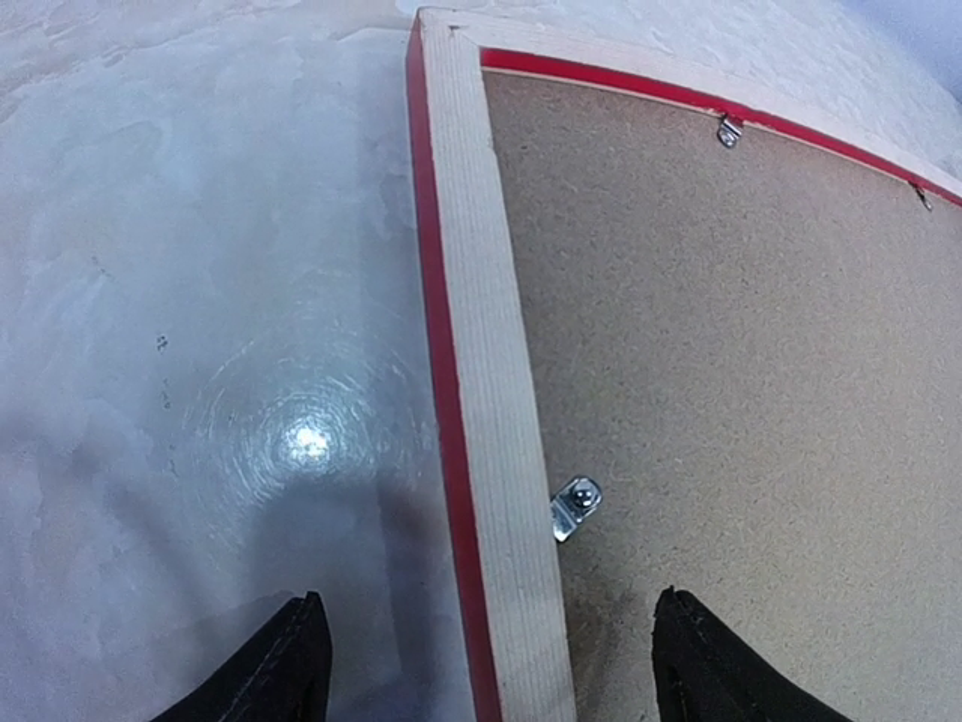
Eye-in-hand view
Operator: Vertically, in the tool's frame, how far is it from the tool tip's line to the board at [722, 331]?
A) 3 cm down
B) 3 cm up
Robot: B
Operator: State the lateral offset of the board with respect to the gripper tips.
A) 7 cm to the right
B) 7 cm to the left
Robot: A
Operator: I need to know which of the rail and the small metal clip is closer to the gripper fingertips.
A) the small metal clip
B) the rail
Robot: A
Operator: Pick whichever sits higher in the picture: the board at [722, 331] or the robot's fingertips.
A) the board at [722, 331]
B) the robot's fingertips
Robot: A
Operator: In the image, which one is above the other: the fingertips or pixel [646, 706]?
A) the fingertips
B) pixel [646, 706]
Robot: A
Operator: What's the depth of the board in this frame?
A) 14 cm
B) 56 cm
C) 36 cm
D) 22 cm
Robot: A
